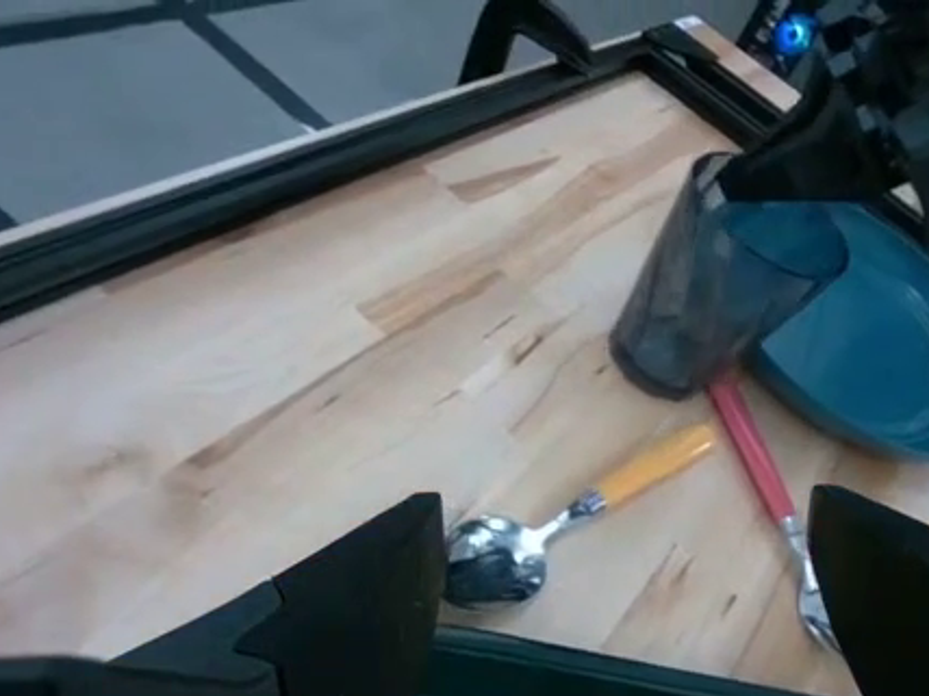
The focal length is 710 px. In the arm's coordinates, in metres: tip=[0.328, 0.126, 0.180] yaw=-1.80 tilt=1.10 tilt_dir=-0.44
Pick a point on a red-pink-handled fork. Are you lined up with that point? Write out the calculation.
Red-pink-handled fork: pixel (747, 439)
Spot straight below the gripper: below the picture
Offset right in the picture ≈ 0.173 m
Offset up in the picture ≈ 0.188 m
Picture right, in the arm's axes = (cos(yaw), sin(yaw)) = (cos(-1.80), sin(-1.80)) = (-0.227, -0.974)
Picture up, in the arm's axes = (-sin(yaw), cos(yaw)) = (0.974, -0.227)
Move = offset right × picture right + offset up × picture up = 0.173 × (-0.227, -0.974) + 0.188 × (0.974, -0.227) = (0.144, -0.211) m
Goal = tip + move = (0.328, 0.126) + (0.144, -0.211) = (0.472, -0.085) m
Length of the move = √(0.144² + (-0.211)²) = 0.255 m
Lined up (within 0.02 m)? 0.255 ≥ 0.02, so no
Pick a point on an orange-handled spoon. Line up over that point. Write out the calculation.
Orange-handled spoon: pixel (576, 510)
Spot straight below the gripper: below the picture
Offset right in the picture ≈ 0.068 m
Offset up in the picture ≈ 0.119 m
Picture right, in the arm's axes = (cos(yaw), sin(yaw)) = (cos(-1.80), sin(-1.80)) = (-0.227, -0.974)
Picture up, in the arm's axes = (-sin(yaw), cos(yaw)) = (0.974, -0.227)
Move = offset right × picture right + offset up × picture up = 0.068 × (-0.227, -0.974) + 0.119 × (0.974, -0.227) = (0.100, -0.093) m
Goal = tip + move = (0.328, 0.126) + (0.100, -0.093) = (0.428, 0.033) m
Length of the move = √(0.100² + (-0.093)²) = 0.137 m
Lined up already (within 0.02 m)? 0.137 ≥ 0.02, so no
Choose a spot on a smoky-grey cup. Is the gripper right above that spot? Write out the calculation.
Smoky-grey cup: pixel (715, 293)
Spot straight below the gripper: below the picture
Offset right in the picture ≈ 0.108 m
Offset up in the picture ≈ 0.205 m
Picture right, in the arm's axes = (cos(yaw), sin(yaw)) = (cos(-1.80), sin(-1.80)) = (-0.227, -0.974)
Picture up, in the arm's axes = (-sin(yaw), cos(yaw)) = (0.974, -0.227)
Move = offset right × picture right + offset up × picture up = 0.108 × (-0.227, -0.974) + 0.205 × (0.974, -0.227) = (0.175, -0.152) m
Goal = tip + move = (0.328, 0.126) + (0.175, -0.152) = (0.503, -0.026) m
Length of the move = √(0.175² + (-0.152)²) = 0.232 m
Lined up (within 0.02 m)? 0.232 ≥ 0.02, so no
